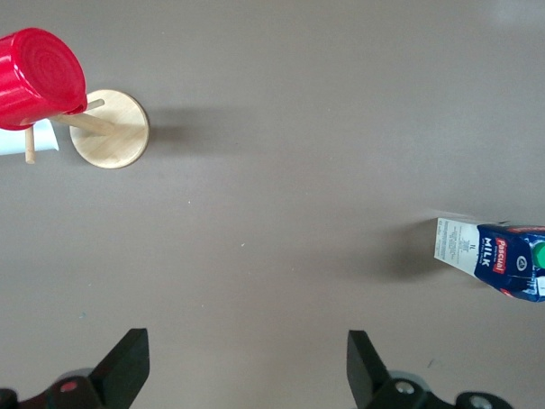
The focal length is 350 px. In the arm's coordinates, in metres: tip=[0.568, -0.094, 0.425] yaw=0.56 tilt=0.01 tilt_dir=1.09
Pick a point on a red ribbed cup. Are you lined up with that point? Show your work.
Red ribbed cup: pixel (28, 77)
Going straight down, the gripper lands at: (260, 236)
Error right in the picture ≈ -0.172 m
Error up in the picture ≈ 0.167 m
Picture right, in the arm's axes = (cos(yaw), sin(yaw)) = (cos(0.56), sin(0.56)) = (0.847, 0.531)
Picture up, in the arm's axes = (-sin(yaw), cos(yaw)) = (-0.531, 0.847)
Move = error right * picture right + error up * picture up = -0.172 * (0.847, 0.531) + 0.167 * (-0.531, 0.847) = (-0.234, 0.050) m
Target = tip + move = (0.568, -0.094) + (-0.234, 0.050) = (0.334, -0.044) m
Length of the move = sqrt((-0.234)^2 + 0.050^2) = 0.239 m
Lined up (within 0.02 m)? 0.239 >= 0.02, so no
